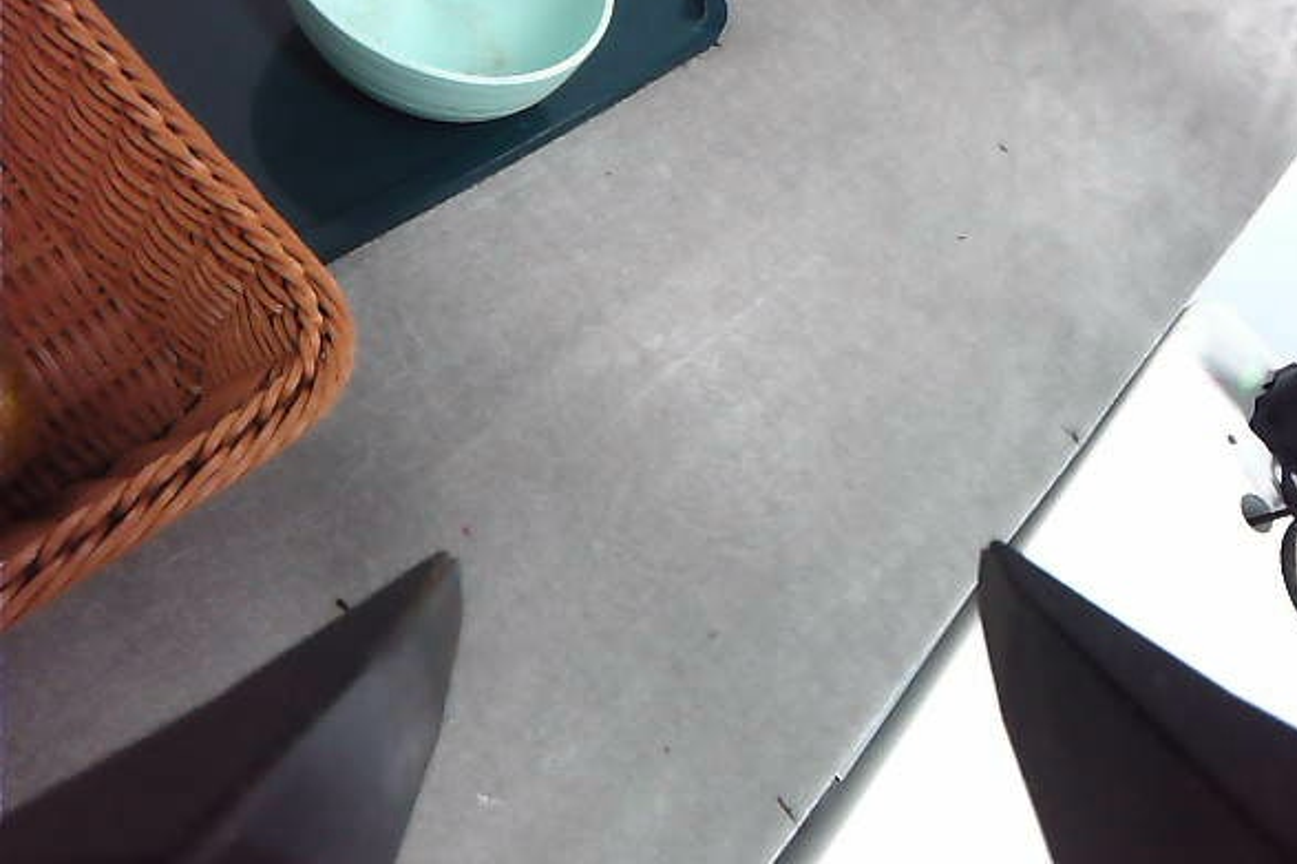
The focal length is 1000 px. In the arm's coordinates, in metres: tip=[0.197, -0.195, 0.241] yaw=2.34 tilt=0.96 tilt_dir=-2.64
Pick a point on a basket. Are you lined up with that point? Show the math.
Basket: at (180, 332)
Spot straight below the gripper: (467, 800)
Offset right in the image ≈ -0.106 m
Offset up in the image ≈ 0.121 m
Image right, in the arm's axes = (cos(yaw), sin(yaw)) = (cos(2.34), sin(2.34)) = (-0.696, 0.718)
Image up, in the arm's axes = (-sin(yaw), cos(yaw)) = (-0.718, -0.696)
Move = offset right × image right + offset up × image up = -0.106 × (-0.696, 0.718) + 0.121 × (-0.718, -0.696) = (-0.013, -0.160) m
New position = tip + move = (0.197, -0.195) + (-0.013, -0.160) = (0.184, -0.355) m
Length of the move = √((-0.013)² + (-0.160)²) = 0.161 m
Lined up (within 0.02 m)? 0.161 ≥ 0.02, so no
